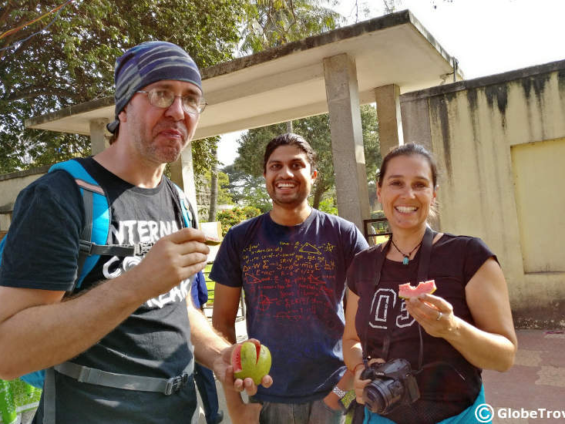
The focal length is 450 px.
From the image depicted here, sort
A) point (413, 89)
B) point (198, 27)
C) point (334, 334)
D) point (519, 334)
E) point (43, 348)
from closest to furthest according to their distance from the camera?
point (43, 348), point (334, 334), point (519, 334), point (413, 89), point (198, 27)

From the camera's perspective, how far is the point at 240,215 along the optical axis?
2262cm

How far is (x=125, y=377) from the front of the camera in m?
1.58

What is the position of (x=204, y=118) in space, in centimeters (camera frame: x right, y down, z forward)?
(-188, -227, 1089)

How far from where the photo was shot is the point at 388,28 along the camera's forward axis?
6.05m

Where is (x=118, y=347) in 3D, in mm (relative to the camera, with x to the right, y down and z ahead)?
(-577, 476, 1587)

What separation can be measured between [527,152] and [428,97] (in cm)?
178

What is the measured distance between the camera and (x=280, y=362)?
2.59 meters

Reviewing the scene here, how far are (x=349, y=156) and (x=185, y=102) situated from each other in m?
5.49

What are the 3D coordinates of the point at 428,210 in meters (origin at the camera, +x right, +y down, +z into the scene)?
(0.77, -0.01, 2.33)

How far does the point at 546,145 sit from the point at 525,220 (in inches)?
47.4

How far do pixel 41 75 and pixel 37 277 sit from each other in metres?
14.8

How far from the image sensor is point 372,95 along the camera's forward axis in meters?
9.51

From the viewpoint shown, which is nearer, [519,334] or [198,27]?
[519,334]

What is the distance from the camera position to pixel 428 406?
189 centimetres

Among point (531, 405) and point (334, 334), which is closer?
point (334, 334)

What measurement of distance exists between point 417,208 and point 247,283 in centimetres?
115

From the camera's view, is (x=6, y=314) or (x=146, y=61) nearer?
(x=6, y=314)

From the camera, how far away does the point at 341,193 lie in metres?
7.15

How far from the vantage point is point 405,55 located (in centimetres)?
730

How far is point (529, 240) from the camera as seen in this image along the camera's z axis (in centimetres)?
693

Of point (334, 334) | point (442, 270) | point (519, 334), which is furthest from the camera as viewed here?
point (519, 334)

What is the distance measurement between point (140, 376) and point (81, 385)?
193mm
